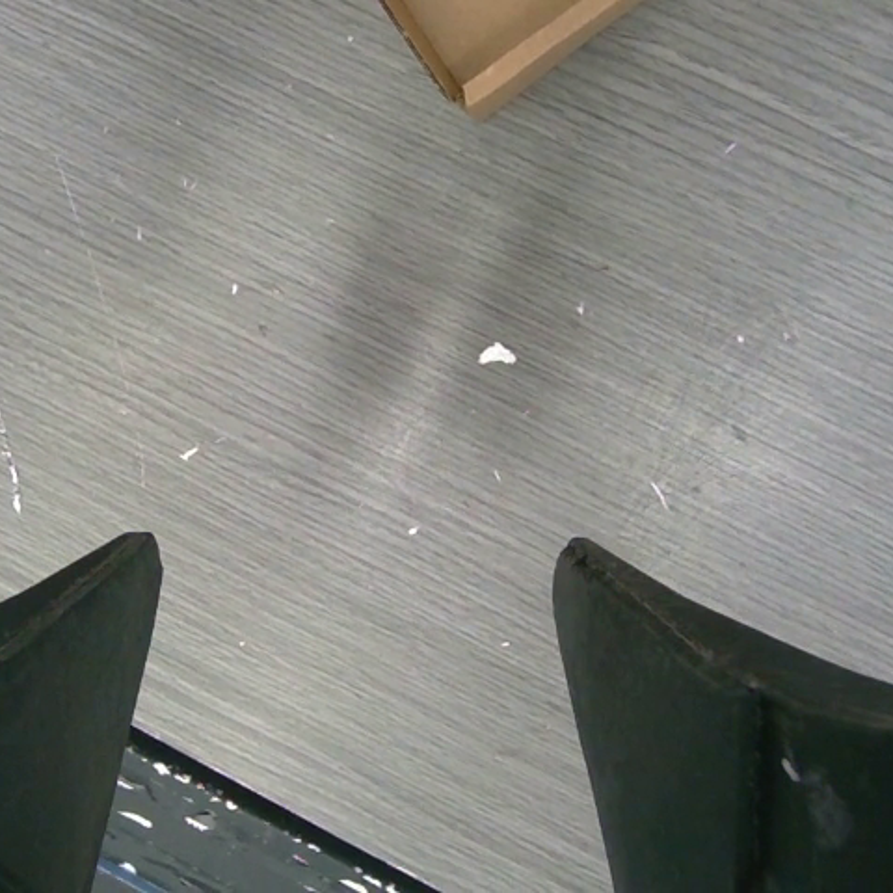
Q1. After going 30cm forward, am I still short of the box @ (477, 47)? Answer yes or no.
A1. no

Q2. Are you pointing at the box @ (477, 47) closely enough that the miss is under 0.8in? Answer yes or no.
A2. no

